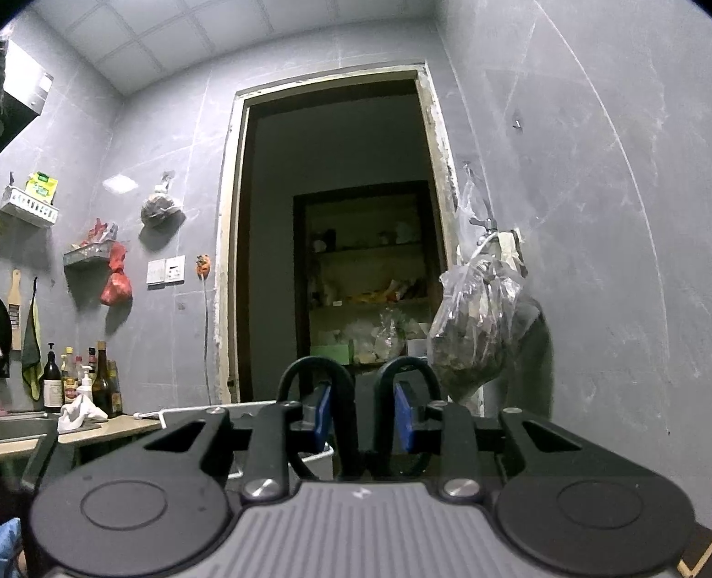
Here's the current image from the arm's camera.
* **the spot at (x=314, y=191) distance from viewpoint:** 240.3 centimetres.
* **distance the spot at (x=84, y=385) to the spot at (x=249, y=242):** 84.0 centimetres.
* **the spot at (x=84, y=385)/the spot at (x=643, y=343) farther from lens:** The spot at (x=84, y=385).
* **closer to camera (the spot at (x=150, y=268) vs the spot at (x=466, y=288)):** The spot at (x=466, y=288).
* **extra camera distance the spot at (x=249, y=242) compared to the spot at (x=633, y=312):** 89.0 centimetres.
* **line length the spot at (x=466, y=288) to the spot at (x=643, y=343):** 38.3 centimetres.
